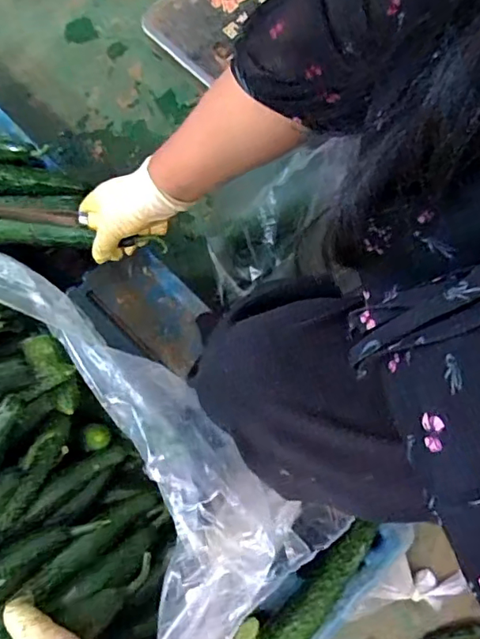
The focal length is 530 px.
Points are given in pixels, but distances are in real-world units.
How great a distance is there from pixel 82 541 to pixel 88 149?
2.102ft

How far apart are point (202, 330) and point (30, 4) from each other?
2.532 feet

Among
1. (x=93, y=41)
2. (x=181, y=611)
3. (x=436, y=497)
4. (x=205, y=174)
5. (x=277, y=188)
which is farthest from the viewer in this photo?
(x=93, y=41)

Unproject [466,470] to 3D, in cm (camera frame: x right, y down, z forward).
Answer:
(9.5, 6.4, 22.8)

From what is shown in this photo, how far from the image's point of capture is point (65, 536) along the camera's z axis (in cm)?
47.8

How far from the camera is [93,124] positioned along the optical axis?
0.903 m

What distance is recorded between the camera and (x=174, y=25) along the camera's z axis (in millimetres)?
851

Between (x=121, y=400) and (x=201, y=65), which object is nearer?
(x=121, y=400)

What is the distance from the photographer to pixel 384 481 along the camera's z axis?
369mm

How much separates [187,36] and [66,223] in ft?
1.501

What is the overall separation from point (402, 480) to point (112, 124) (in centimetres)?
76.3

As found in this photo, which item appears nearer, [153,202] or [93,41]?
[153,202]

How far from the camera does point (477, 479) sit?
22.3 cm

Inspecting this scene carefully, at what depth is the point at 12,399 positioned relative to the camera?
435mm

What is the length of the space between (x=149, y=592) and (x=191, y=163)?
1.237 feet

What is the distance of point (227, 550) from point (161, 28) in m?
0.786

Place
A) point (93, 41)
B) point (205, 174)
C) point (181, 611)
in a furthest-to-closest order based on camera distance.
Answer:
point (93, 41) → point (205, 174) → point (181, 611)

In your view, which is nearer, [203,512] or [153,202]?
[203,512]

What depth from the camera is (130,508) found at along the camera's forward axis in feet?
1.654

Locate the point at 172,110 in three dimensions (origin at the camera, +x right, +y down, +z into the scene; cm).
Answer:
(-11.9, -36.5, 91.9)

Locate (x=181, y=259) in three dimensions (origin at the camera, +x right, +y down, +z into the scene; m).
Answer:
(-0.097, -0.098, 0.861)

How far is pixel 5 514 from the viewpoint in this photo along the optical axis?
458 millimetres

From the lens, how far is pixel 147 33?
2.801 feet
